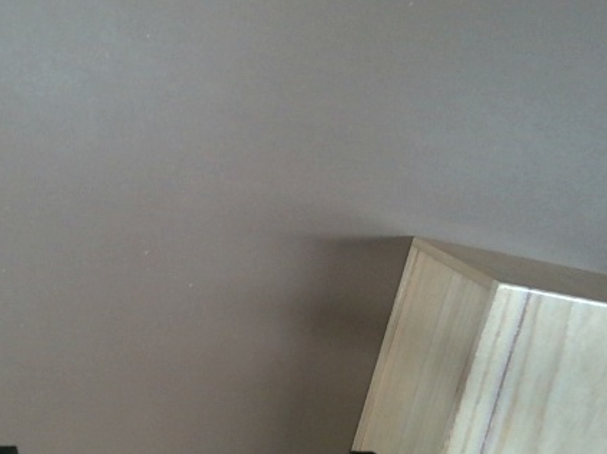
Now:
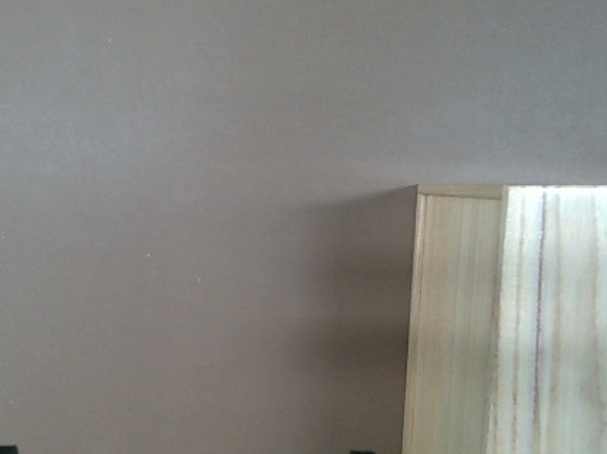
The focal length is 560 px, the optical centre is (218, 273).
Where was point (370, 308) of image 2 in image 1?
[344, 340]
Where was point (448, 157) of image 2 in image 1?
[447, 216]
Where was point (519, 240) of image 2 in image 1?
[496, 332]
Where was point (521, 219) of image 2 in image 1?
[503, 314]
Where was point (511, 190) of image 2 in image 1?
[500, 286]
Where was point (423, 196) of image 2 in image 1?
[416, 249]
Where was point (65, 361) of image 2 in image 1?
[47, 336]
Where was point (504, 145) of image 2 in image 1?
[500, 215]
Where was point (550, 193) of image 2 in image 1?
[533, 295]
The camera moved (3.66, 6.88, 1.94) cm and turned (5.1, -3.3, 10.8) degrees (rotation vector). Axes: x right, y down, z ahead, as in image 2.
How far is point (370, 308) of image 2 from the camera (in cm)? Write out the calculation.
Same point in image 1: (344, 340)
Lens distortion: small
Corrected for the turn = (344, 340) rotated by (-5.1, 3.3, -10.8) degrees = (396, 364)
Shift in y = 364 - 308 = 56 px
Pixels from centre = 364 - 273 = 91 px
Depth = (focal length * move down - pixels from centre * move ahead) / shift = (560 * 6.88 - 91 * 1.94) / 56 = (3852.8 - 176.54) / 56 = 3676.26 / 56 = 65.6 cm
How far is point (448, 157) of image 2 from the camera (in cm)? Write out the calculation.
Same point in image 1: (447, 216)
Lens distortion: small
Corrected for the turn = (447, 216) rotated by (-5.1, 3.3, -10.8) degrees = (473, 219)
Shift in y = 219 - 157 = 62 px
Pixels from centre = 219 - 273 = -54 px
Depth = (focal length * move down - pixels from centre * move ahead) / shift = (560 * 6.88 - (-54) * 1.94) / 62 = (3852.8 - (-104.76)) / 62 = 3957.56 / 62 = 63.8 cm
